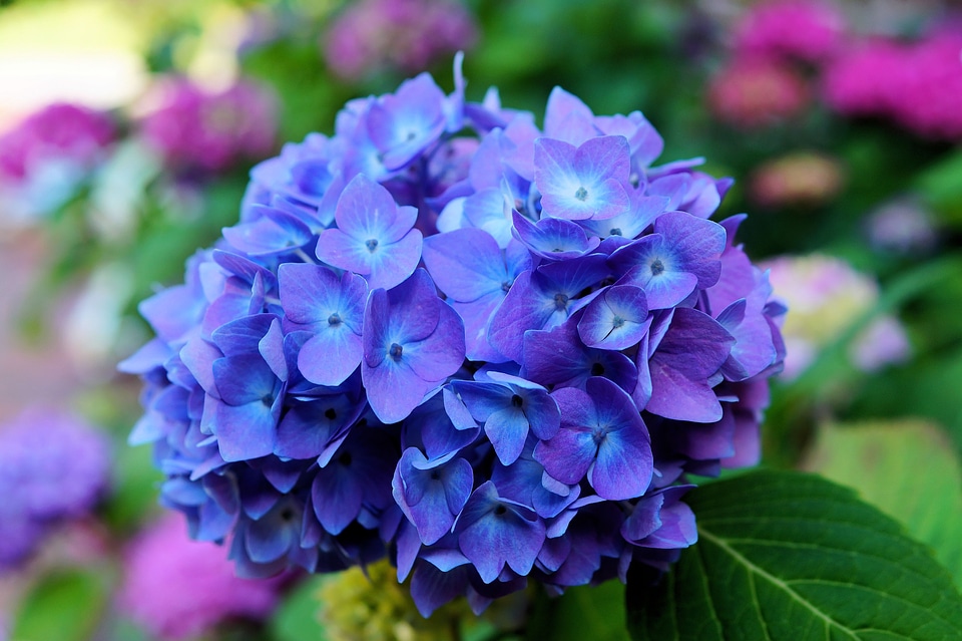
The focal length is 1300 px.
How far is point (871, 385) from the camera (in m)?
0.658
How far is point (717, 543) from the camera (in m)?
0.374
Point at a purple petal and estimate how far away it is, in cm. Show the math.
Position in the image: (688, 368)
Edges: (678, 419), (698, 311)
Size in pixels = sqrt((698 - 678)^2 + (419 - 311)^2) = 110 px
Real size: about 2.8 cm
Distance = focal length * real size / size in pixels = 1300 * 2.8 / 110 = 33.1 cm
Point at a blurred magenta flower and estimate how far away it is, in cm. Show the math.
Position in the image: (831, 312)
Edges: (763, 262), (898, 361)
Size in pixels = sqrt((898 - 763)^2 + (361 - 262)^2) = 167 px
Real size: about 8.4 cm
Distance = focal length * real size / size in pixels = 1300 * 8.4 / 167 = 65.4 cm
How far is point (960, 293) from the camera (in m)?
0.803
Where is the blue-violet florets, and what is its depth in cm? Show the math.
Position in the image: (462, 351)
Edges: (146, 401), (778, 306)
Size in pixels = sqrt((778 - 146)^2 + (401 - 306)^2) = 639 px
Real size: about 16.6 cm
Distance = focal length * real size / size in pixels = 1300 * 16.6 / 639 = 33.8 cm
